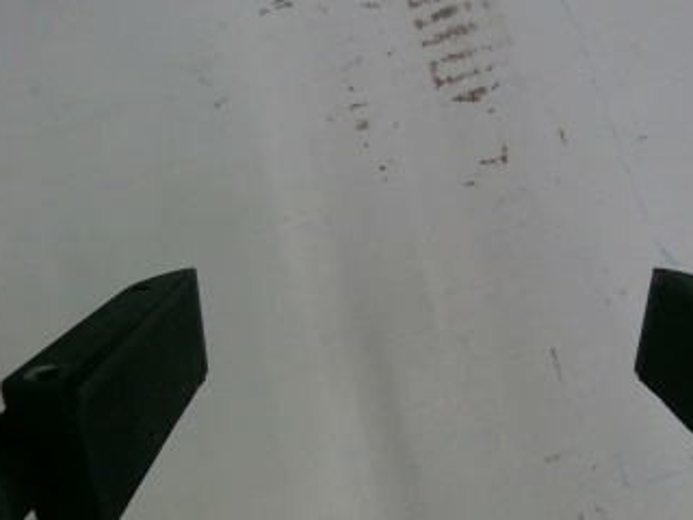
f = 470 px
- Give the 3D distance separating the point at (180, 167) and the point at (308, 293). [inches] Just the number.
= 3
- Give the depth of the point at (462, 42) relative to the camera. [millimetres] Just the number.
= 227
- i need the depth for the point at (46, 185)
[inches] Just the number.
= 9
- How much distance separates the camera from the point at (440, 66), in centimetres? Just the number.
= 23
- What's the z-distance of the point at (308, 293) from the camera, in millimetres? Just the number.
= 212
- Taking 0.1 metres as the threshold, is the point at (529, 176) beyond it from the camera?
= yes
